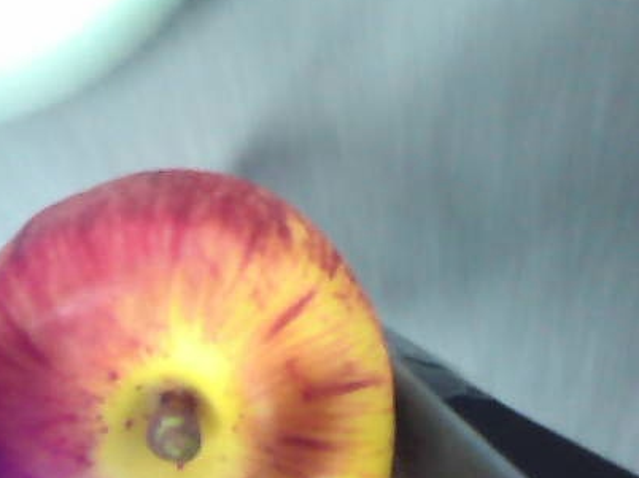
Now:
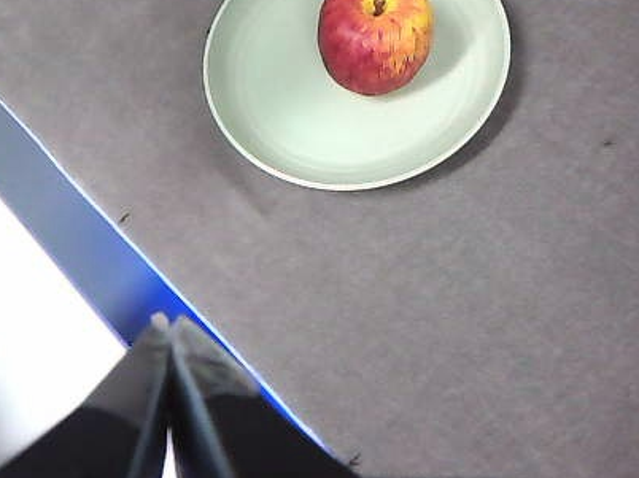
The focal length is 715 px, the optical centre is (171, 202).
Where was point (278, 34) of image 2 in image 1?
out of view
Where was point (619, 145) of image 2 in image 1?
out of view
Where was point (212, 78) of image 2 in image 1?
out of view
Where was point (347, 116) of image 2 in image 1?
out of view
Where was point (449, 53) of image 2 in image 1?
out of view
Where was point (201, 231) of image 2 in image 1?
out of view
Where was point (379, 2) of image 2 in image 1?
out of view
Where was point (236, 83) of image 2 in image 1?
out of view
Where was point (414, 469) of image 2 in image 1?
out of view
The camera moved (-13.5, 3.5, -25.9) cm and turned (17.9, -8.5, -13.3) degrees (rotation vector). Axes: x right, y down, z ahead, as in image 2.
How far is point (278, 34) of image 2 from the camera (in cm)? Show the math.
Same point in image 1: out of view, so can't triangulate
Depth ~ 52.9 cm
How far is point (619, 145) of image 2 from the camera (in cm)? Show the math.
Same point in image 1: out of view, so can't triangulate
Depth ~ 44.2 cm
